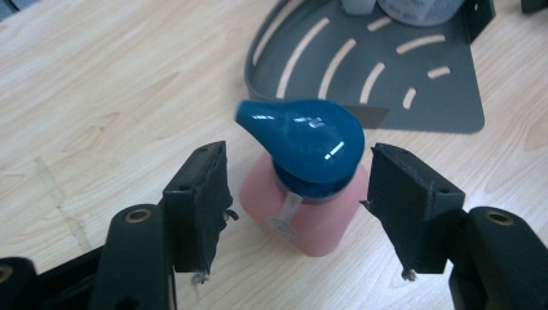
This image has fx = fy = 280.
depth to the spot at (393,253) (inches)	9
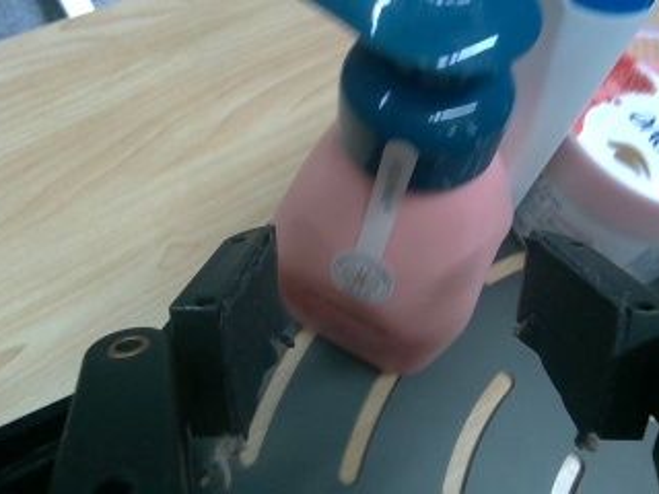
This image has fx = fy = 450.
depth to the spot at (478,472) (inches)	7
